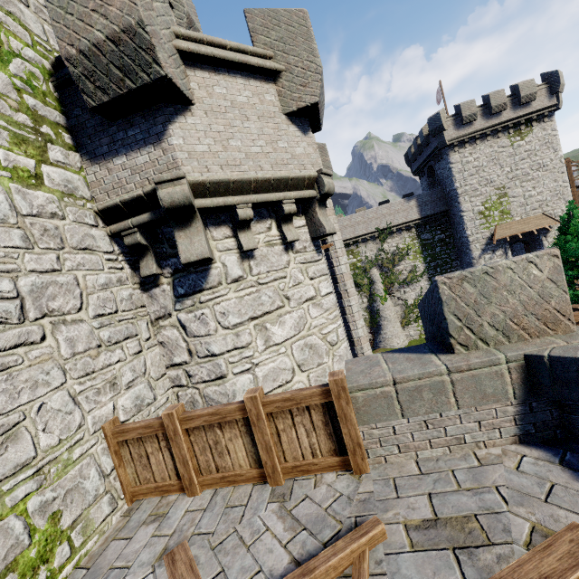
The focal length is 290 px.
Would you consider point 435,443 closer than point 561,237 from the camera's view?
Yes

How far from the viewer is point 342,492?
3303 mm

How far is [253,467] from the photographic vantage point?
3840 mm

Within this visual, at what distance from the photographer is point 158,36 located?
164 inches

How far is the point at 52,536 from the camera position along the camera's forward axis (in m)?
3.15

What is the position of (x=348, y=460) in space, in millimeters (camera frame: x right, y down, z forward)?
(730, 2111, 3564)

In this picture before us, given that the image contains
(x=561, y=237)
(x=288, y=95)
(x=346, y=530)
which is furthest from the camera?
(x=561, y=237)

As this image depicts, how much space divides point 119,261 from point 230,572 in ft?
15.5

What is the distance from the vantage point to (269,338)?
585 cm

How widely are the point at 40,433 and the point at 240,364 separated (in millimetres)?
2927

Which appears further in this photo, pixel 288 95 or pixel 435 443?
pixel 288 95

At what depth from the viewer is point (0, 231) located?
11.3 ft

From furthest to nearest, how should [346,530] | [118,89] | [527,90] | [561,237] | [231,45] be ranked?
[527,90] > [561,237] > [231,45] > [118,89] > [346,530]

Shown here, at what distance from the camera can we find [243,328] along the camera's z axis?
5.57m

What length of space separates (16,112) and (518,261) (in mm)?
6809

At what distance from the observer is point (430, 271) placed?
3325 cm

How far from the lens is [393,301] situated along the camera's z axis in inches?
1348

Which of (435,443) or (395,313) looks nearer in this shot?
(435,443)

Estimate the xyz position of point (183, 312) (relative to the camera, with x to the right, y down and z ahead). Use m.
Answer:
(-2.00, 0.43, 5.44)

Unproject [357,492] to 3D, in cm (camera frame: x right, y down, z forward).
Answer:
(77, 228, 324)

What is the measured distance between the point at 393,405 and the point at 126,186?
17.3ft

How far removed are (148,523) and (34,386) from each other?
7.23ft

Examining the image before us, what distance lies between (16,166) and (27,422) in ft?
10.6
